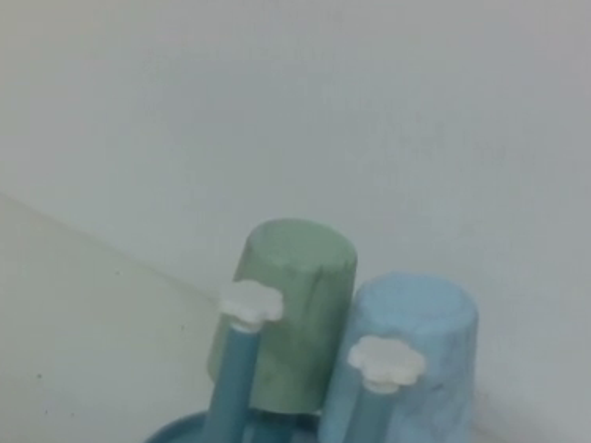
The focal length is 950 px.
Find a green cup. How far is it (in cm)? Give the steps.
Position in the image: (298, 257)
Edges: (275, 412), (302, 220)
Size in the image = sqrt((302 - 275)**2 + (412 - 220)**2) = 194 px
Actual size ~ 9.3 cm
Depth = focal length * actual size / size in the image = 950 * 9.3 / 194 = 45.5 cm
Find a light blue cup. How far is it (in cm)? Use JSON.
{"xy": [427, 312], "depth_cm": 40.7}
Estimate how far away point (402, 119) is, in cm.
54.9
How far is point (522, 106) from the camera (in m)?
0.50
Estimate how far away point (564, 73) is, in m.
0.48
